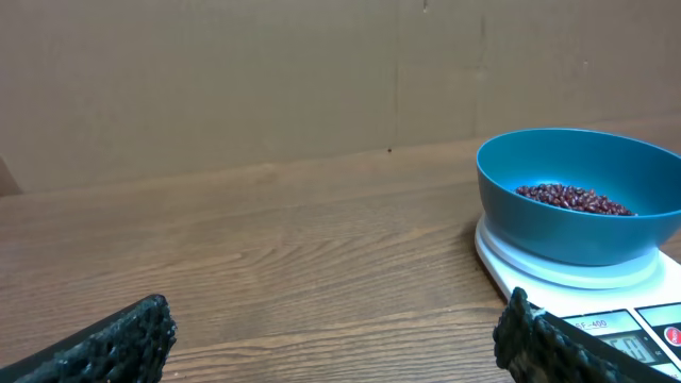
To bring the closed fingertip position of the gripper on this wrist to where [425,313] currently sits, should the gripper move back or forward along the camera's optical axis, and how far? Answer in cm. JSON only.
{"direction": "forward", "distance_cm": 20.5}

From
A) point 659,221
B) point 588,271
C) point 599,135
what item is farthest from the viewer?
point 599,135

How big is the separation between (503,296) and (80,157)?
2.159 feet

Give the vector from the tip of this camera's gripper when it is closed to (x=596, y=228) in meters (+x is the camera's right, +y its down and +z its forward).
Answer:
(0.180, -0.009, 0.146)

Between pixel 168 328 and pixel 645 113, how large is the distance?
873 mm

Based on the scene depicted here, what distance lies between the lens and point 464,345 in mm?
271

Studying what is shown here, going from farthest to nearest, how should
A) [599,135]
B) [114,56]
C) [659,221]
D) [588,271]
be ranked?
[114,56] > [599,135] > [588,271] > [659,221]

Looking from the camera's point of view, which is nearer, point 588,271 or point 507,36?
point 588,271

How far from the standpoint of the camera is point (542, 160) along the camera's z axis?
37.8cm

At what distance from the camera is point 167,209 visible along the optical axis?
1.642 feet

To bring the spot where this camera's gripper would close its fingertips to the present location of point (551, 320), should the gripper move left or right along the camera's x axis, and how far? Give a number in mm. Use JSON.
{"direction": "right", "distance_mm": 49}

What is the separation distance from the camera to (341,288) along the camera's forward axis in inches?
13.22

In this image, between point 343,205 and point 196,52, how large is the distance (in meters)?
0.324

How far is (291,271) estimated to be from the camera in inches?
14.24

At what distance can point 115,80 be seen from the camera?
0.525 m

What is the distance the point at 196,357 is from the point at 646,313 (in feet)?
1.158

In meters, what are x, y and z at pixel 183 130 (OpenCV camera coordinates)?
(-0.264, -0.104, 0.572)

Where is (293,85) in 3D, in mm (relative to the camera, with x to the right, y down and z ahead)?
(-80, -174, 560)

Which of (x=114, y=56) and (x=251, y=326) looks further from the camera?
(x=114, y=56)

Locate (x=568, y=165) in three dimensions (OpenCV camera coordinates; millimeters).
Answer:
(244, -29, 369)

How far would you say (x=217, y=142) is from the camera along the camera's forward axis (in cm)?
58.8

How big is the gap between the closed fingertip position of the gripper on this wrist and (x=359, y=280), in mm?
253

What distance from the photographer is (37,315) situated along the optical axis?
0.338m

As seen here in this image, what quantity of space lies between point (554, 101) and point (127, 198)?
2.480 ft

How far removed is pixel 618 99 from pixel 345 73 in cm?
52.1

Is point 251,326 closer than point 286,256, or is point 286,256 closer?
point 251,326

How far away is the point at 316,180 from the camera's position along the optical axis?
0.539 meters
